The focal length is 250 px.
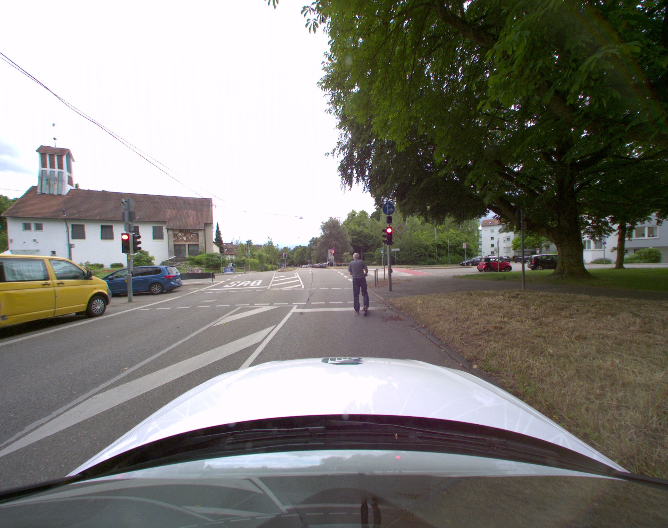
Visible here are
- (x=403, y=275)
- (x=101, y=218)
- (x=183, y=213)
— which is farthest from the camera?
(x=183, y=213)

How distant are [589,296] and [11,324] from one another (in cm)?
1449

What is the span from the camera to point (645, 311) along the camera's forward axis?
14.8 ft

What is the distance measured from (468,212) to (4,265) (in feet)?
70.4

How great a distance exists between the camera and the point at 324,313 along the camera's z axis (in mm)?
7607

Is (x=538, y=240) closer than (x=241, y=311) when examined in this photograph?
No

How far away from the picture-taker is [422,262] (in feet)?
138

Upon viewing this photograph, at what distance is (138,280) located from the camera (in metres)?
13.6

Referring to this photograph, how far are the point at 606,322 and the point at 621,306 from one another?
1.50 m

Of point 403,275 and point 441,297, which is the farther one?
point 403,275

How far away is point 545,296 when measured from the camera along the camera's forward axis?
273 inches

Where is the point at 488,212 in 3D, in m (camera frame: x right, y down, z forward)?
(10.07, -3.33, 16.81)

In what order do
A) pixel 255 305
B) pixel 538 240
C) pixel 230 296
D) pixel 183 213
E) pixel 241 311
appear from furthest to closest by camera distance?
pixel 183 213
pixel 538 240
pixel 230 296
pixel 255 305
pixel 241 311

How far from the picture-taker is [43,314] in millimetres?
6413

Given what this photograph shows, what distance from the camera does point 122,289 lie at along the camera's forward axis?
13.4 metres

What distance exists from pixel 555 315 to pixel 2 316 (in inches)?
456

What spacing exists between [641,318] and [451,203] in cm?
1250

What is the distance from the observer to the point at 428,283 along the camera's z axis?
48.5ft

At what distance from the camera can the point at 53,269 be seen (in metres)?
6.79

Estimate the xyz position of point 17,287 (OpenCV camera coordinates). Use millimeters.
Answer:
(-7525, 580, 5849)

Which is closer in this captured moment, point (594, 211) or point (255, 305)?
point (255, 305)

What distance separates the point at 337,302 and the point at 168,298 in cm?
864

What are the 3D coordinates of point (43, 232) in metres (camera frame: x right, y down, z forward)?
(-42.49, -4.28, 35.94)
